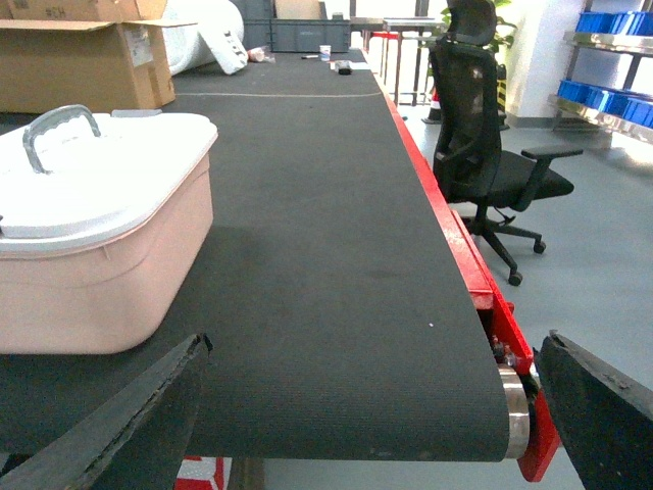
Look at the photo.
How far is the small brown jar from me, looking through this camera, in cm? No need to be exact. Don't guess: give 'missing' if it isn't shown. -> missing
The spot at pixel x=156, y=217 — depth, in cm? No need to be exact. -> Approx. 37 cm
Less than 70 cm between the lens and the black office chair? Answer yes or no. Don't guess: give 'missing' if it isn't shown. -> No
